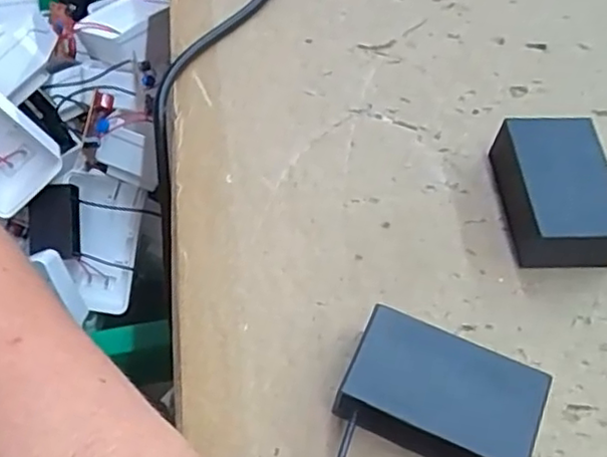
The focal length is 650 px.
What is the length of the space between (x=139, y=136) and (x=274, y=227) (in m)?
0.208

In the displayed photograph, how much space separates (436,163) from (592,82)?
76 millimetres

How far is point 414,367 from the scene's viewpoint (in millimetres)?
172

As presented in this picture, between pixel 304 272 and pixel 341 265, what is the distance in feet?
0.041

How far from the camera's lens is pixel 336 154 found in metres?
0.236

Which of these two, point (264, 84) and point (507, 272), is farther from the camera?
point (264, 84)

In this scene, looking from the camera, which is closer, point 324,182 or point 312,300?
point 312,300

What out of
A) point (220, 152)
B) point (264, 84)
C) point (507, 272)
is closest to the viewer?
point (507, 272)

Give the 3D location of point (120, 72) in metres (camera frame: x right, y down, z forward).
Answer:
(-0.121, -0.103, 0.425)

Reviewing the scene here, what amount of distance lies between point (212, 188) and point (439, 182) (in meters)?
0.078

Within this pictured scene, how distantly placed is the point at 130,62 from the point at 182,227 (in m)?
0.241

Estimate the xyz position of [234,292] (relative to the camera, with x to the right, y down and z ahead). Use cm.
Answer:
(-2.2, 2.0, 20.0)

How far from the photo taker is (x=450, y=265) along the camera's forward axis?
212 millimetres

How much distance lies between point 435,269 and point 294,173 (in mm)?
58

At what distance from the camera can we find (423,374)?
171 millimetres

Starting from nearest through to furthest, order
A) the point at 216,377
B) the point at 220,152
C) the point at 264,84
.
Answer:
the point at 216,377 < the point at 220,152 < the point at 264,84

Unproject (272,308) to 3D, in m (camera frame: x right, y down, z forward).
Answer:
(-0.010, 0.024, 0.197)

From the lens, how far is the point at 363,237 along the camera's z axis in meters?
0.215

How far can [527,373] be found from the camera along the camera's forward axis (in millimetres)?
173

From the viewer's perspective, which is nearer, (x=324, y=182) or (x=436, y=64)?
(x=324, y=182)

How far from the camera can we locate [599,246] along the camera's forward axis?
210mm

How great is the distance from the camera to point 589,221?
0.663 feet

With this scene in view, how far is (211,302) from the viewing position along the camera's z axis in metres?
0.197
